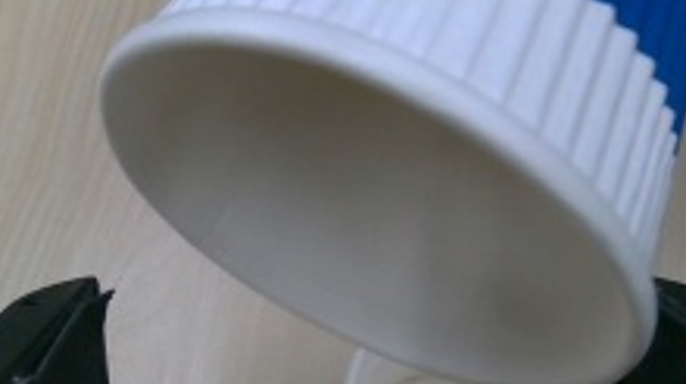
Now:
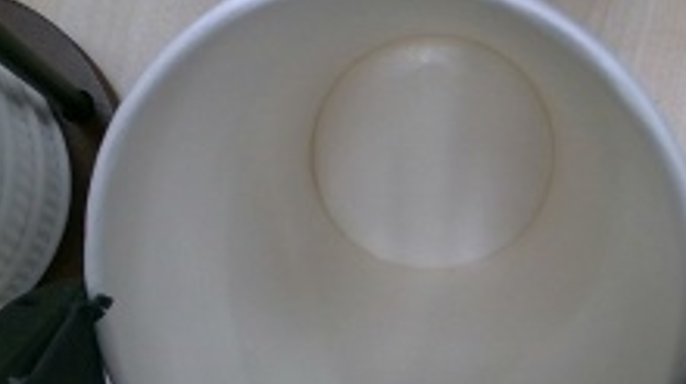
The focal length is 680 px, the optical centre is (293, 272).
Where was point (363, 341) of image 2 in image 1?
out of view
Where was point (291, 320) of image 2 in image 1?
out of view
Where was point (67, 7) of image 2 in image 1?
out of view
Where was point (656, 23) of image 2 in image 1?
out of view
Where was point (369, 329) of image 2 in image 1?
out of view
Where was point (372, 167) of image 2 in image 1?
out of view
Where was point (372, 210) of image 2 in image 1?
out of view
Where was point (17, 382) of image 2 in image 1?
on the gripper
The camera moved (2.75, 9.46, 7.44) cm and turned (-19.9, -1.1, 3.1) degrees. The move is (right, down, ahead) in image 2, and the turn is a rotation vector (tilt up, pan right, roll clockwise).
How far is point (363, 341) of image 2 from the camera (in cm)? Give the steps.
In image 1: out of view, so can't triangulate
Depth by eye ≈ 11.7 cm
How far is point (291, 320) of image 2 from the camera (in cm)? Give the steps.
In image 1: out of view, so can't triangulate
Depth by eye ≈ 11.2 cm
